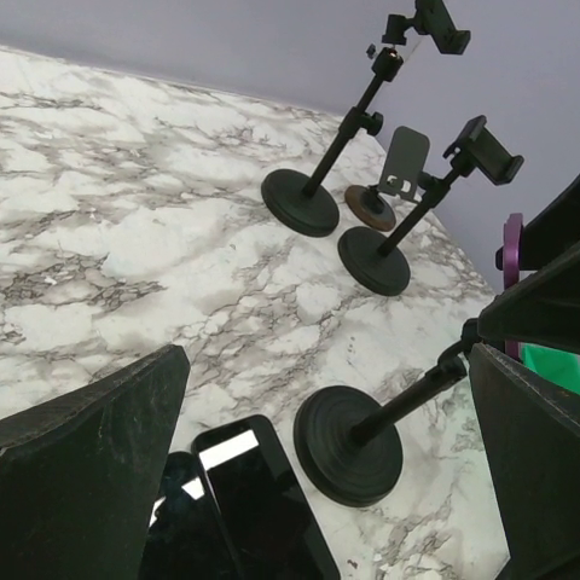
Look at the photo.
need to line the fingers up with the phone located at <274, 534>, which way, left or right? left
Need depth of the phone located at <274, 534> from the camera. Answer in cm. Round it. 34
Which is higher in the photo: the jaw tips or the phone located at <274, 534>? the jaw tips
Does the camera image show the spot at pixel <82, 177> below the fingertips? no
